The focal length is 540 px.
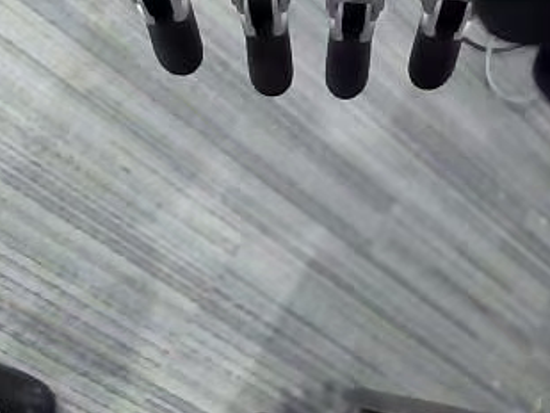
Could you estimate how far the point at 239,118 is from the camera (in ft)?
2.21

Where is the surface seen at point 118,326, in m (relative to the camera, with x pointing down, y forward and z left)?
(0.122, 0.605, 0.157)

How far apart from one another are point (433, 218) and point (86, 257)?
0.44m

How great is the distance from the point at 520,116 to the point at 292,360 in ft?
1.71

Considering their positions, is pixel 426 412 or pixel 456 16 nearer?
pixel 456 16

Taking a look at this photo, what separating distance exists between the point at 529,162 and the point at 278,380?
50.7 cm

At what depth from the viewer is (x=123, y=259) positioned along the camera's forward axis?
61.4 cm

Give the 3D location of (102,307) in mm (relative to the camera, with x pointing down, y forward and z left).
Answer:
(101, 602, 172)

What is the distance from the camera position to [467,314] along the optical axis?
2.406ft

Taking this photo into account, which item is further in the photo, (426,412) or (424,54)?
(426,412)

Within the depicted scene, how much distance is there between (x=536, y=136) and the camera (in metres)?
0.82

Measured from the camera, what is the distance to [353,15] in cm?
15.0

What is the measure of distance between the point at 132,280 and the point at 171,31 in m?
0.49

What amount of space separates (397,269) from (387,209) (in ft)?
0.27

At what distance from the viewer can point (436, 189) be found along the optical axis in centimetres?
74.6

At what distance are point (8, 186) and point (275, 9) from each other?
0.51 meters

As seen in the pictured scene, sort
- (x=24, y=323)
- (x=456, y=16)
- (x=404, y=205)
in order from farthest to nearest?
(x=404, y=205)
(x=24, y=323)
(x=456, y=16)

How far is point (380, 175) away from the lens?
0.72m

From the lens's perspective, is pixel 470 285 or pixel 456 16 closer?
pixel 456 16

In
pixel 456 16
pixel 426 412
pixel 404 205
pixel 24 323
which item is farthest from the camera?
pixel 404 205

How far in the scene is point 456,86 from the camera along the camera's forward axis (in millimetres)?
781

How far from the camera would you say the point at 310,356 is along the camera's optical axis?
25.98 inches

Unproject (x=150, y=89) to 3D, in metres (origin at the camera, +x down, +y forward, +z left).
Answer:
(-0.135, 0.645, 0.139)
